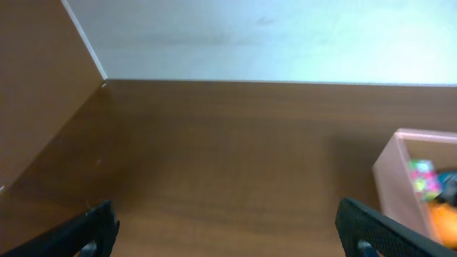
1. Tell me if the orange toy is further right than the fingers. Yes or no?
Yes
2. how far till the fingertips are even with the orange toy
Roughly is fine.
Approx. 15 cm
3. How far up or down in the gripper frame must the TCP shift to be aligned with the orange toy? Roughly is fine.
16 cm down
